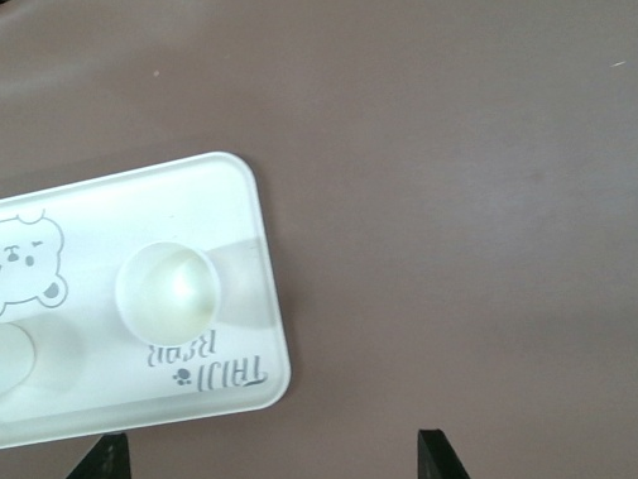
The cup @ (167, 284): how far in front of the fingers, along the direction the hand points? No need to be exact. 11 inches
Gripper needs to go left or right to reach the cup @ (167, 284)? left
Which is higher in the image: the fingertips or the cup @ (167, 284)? the cup @ (167, 284)
